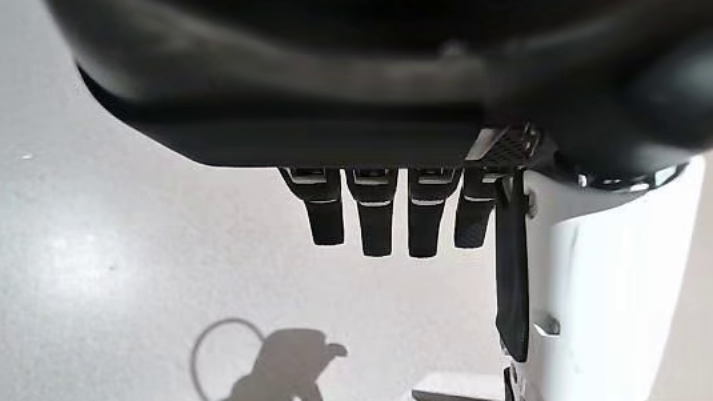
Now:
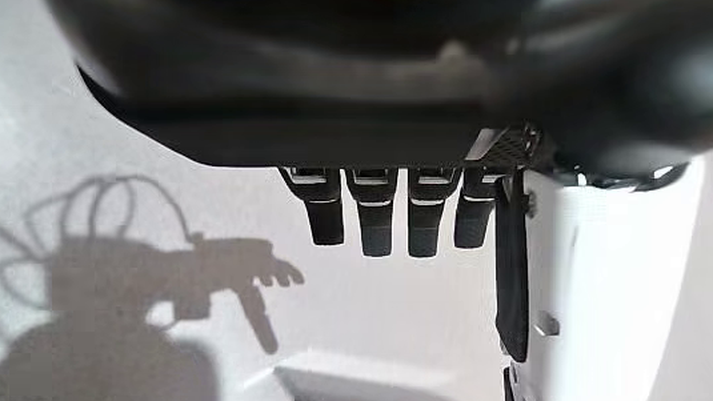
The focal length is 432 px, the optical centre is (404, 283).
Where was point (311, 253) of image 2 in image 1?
[420, 290]
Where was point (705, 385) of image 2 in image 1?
out of view
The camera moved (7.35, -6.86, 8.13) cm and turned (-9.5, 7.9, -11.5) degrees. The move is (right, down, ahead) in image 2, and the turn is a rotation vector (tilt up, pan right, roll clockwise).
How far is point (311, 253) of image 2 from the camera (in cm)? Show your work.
In image 1: (420, 290)
Lens distortion: small
Corrected for the turn = (420, 290) rotated by (9.5, -7.9, 11.5) degrees = (366, 215)
Disparity in x = 366 - 311 = 55 px
Pixels from centre = 366 - 404 = -38 px
Depth = (focal length * move right - pixels from centre * move ahead) / disparity = (432 * 7.35 - (-38) * 8.13) / 55 = (3175.2 - (-308.94)) / 55 = 3484.14 / 55 = 63.3 cm
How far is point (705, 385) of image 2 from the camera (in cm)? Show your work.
In image 1: out of view, so can't triangulate
Estimated depth: about 116.1 cm
